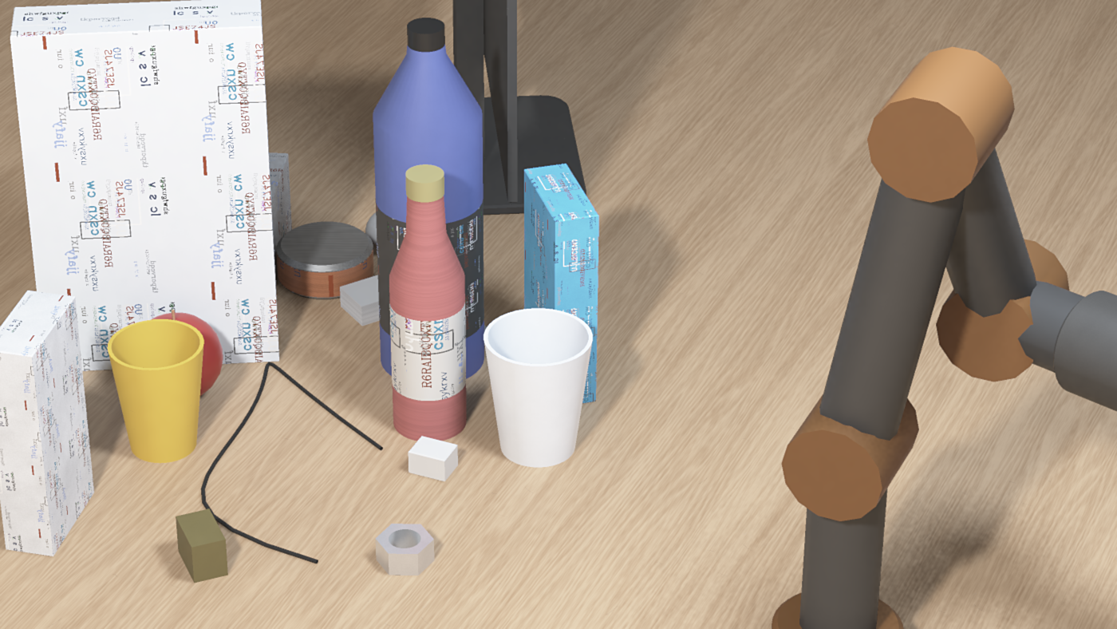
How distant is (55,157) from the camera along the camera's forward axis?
2294 mm

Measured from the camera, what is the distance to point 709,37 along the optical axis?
2950 millimetres

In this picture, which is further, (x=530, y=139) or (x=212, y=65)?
(x=530, y=139)

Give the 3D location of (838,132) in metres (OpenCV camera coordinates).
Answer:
(0.271, -0.176, 2.774)

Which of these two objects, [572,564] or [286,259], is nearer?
[572,564]

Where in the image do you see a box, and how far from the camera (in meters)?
(42, 424), 2.122 meters

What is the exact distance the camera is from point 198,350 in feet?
7.392

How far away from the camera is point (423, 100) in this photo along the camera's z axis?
2262mm

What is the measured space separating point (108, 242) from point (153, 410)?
0.167 m

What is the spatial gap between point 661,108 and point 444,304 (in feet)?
2.058

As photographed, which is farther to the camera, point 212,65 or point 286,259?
point 286,259

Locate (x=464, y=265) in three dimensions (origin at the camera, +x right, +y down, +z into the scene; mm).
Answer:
(-77, -40, 2338)

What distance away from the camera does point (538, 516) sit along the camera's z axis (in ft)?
7.313

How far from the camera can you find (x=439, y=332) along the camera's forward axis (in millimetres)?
2262

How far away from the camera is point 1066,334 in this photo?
75.30 inches

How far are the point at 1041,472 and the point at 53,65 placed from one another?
84.8 cm

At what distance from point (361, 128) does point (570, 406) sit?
0.609m

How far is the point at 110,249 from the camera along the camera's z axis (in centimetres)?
234.3
